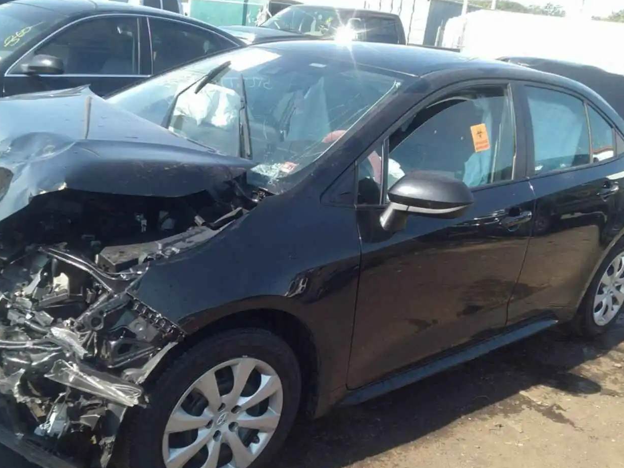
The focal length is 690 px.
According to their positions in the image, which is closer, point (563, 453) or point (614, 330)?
point (563, 453)

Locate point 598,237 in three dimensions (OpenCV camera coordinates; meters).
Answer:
(1.75, 0.03, 4.35)

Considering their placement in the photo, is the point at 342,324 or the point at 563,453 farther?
the point at 563,453

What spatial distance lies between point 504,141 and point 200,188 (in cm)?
179

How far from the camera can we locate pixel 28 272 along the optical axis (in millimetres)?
2606

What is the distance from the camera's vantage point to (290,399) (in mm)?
2874

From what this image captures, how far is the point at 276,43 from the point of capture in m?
4.07

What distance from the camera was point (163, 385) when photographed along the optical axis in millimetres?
2423

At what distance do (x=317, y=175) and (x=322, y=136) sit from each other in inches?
11.7

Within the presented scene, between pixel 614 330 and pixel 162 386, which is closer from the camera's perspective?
pixel 162 386

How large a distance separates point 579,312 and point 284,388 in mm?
2635

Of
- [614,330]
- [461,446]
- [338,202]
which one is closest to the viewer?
[338,202]

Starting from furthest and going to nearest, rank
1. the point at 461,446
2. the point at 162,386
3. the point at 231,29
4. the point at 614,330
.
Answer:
the point at 231,29 > the point at 614,330 > the point at 461,446 > the point at 162,386

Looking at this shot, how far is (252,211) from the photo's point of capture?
8.90 feet

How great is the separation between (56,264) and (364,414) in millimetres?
1814

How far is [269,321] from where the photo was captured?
9.12ft

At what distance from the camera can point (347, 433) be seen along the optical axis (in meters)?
3.40

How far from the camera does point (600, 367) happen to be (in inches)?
180

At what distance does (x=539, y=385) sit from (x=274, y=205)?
2.35 metres

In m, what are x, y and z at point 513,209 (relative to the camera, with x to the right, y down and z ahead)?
(1.04, -0.12, 3.64)

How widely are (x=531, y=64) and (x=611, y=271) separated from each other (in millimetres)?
3412

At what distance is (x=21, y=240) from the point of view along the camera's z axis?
265cm

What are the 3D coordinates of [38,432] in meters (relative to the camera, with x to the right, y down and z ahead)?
(-0.97, 0.70, 2.38)
